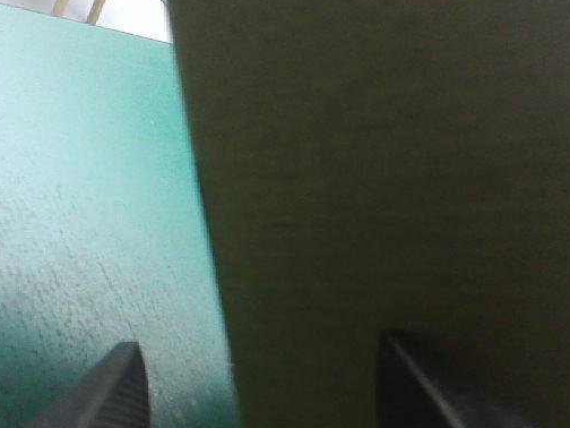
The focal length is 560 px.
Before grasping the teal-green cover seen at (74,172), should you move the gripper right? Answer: no
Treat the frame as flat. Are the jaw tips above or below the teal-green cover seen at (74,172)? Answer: below
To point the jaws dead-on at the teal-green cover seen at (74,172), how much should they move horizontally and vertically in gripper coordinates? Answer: left by 16.0 centimeters, then down by 5.8 centimeters
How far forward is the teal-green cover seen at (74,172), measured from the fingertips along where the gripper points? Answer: 38.9 centimeters
